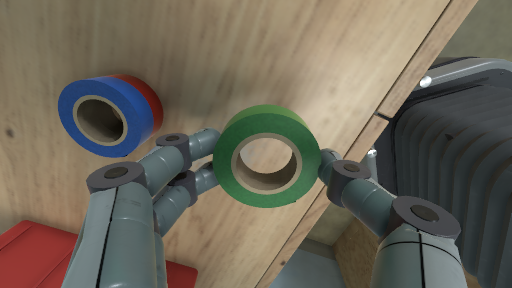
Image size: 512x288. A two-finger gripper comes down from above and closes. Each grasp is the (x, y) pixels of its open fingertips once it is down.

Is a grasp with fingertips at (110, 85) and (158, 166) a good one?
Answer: No

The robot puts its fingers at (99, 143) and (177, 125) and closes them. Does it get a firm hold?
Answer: Yes

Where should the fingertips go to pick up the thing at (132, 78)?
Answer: [[92, 64], [151, 152]]

